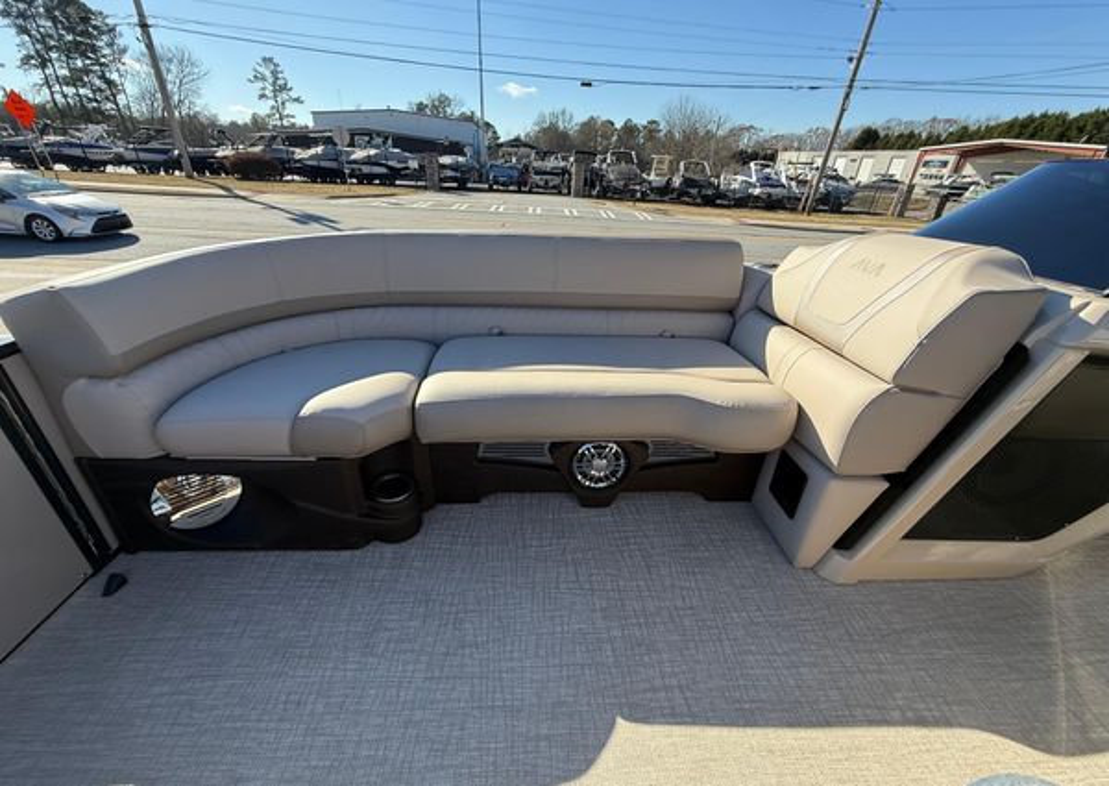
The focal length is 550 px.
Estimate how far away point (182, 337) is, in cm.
126.0
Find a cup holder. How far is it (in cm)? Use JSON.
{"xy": [392, 507], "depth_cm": 125.7}
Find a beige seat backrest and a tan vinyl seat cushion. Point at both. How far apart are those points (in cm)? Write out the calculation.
Beige seat backrest: pixel (884, 341), depth ≈ 111.1 cm
Tan vinyl seat cushion: pixel (601, 393), depth ≈ 123.2 cm
Difference across the image ≈ 57.2 cm
Depth difference = 123.2 - 111.1 = 12.1 cm
Total distance = √(difference across the image² + depth difference²) = √(57.2² + 12.1²) = 58.5 cm
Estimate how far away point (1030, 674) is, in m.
1.090
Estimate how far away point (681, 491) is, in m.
1.465
